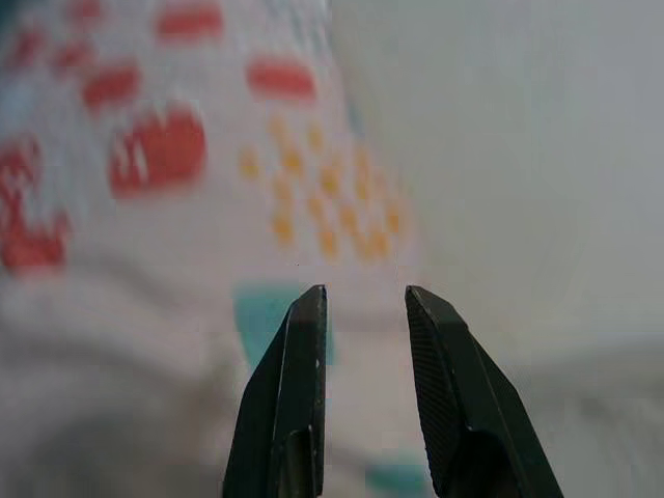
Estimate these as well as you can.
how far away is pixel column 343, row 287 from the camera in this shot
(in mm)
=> 228mm
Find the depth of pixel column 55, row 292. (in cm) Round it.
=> 21cm
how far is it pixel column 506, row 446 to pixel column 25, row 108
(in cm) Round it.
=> 37cm
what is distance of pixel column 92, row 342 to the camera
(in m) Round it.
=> 0.20m
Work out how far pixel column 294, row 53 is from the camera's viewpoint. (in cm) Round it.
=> 35cm
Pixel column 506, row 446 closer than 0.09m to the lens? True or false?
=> true
